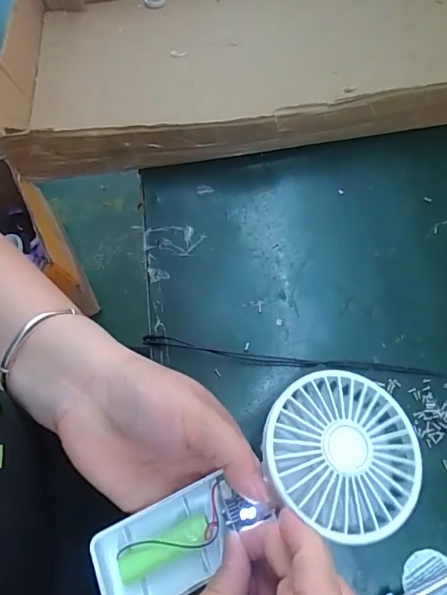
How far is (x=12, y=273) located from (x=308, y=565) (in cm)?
25.6

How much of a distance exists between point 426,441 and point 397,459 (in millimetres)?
71

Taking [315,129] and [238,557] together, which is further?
[315,129]

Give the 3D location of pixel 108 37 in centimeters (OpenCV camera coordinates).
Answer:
(-13.6, -31.3, 49.5)

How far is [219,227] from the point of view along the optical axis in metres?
0.385

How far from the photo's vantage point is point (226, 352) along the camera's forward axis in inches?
13.13

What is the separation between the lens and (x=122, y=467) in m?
0.248

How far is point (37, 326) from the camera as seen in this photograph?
27.7cm

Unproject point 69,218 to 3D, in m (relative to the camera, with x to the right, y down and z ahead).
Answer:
(-0.468, -0.247, 1.325)

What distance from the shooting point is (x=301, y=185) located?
393 millimetres

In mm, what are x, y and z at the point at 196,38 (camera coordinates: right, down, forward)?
(-31, -301, 471)

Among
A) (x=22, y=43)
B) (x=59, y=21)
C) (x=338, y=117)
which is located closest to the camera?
(x=338, y=117)

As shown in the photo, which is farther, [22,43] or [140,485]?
[22,43]

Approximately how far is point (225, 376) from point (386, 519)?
0.143m

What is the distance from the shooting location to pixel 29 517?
246 millimetres

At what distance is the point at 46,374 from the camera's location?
263mm

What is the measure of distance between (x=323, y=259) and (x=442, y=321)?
0.105m

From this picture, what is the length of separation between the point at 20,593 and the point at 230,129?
0.343m

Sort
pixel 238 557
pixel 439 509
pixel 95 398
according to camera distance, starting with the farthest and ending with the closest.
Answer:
1. pixel 439 509
2. pixel 95 398
3. pixel 238 557

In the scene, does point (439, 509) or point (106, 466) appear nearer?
point (106, 466)

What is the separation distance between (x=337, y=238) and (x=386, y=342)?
0.323ft

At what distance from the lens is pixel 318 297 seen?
0.348 metres

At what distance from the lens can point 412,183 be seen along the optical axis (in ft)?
1.242
